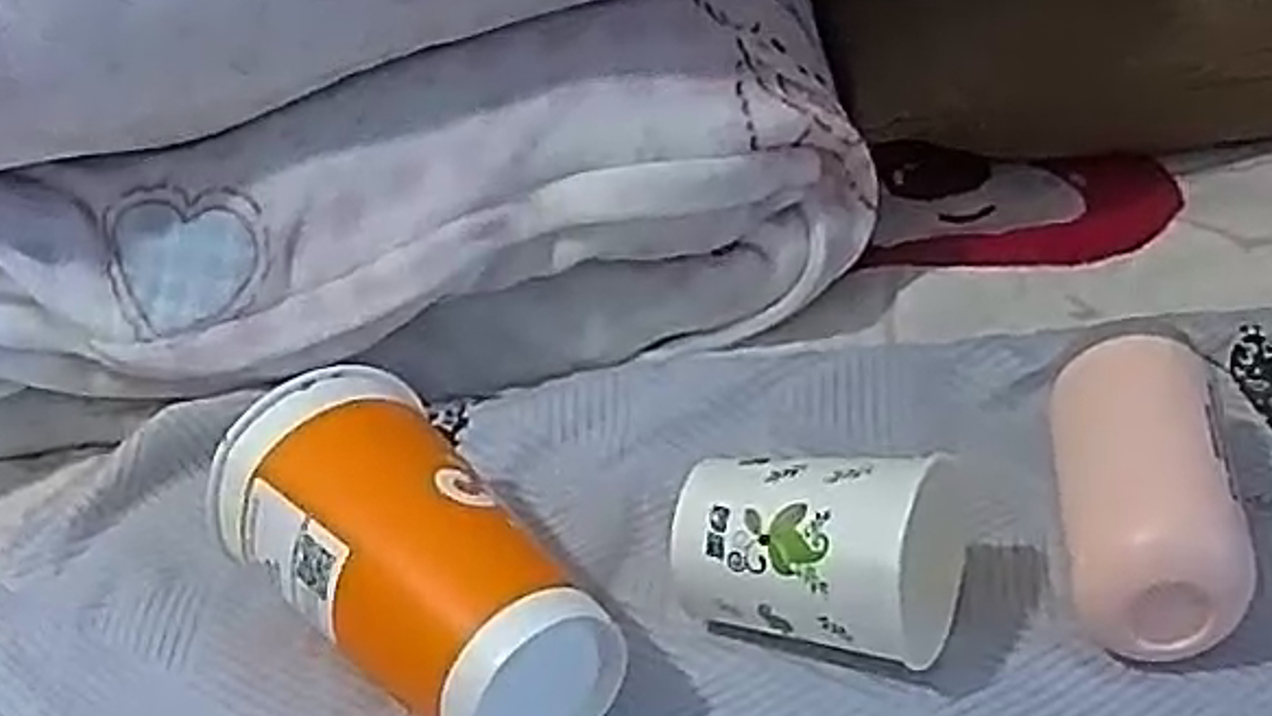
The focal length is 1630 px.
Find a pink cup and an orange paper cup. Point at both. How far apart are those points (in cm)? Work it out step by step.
Pink cup: at (1155, 542), depth ~ 45.6 cm
Orange paper cup: at (343, 492), depth ~ 50.8 cm
Gap across the image ~ 24.5 cm
Depth gap = 50.8 - 45.6 = 5.2 cm
Total distance = sqrt(gap across the image**2 + depth gap**2) = sqrt(24.5**2 + 5.2**2) = 25.0 cm
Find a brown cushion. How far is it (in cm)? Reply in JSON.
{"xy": [998, 49], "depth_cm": 70.2}
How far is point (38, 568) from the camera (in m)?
0.61
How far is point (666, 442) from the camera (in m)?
0.60
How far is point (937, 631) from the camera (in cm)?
49.1
